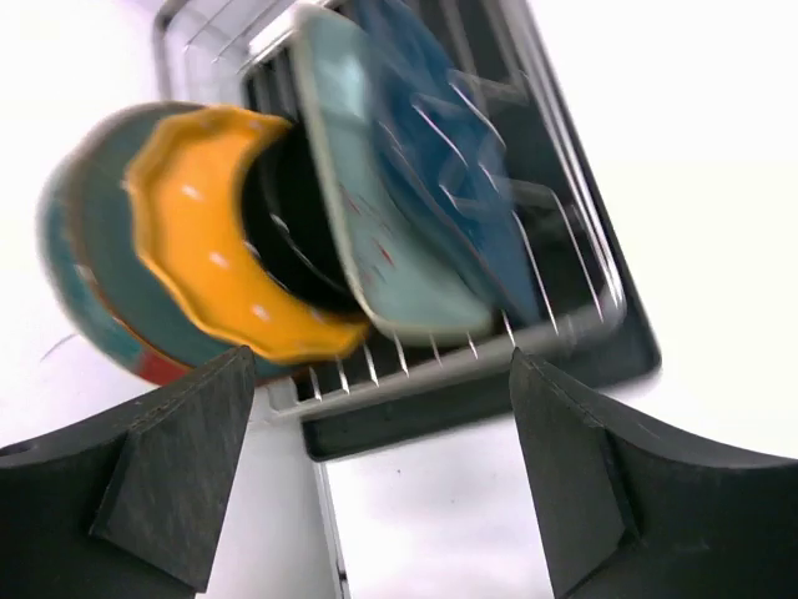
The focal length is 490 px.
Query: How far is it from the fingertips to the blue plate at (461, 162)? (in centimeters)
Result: The fingertips are 20.5 cm from the blue plate at (461, 162).
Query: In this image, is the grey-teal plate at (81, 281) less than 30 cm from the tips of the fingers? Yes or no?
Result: Yes.
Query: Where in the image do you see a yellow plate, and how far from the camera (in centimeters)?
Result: (200, 250), 31.7 cm
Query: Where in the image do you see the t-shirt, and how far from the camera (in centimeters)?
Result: I can't spot any t-shirt.
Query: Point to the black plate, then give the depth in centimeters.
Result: (293, 237), 30.6 cm
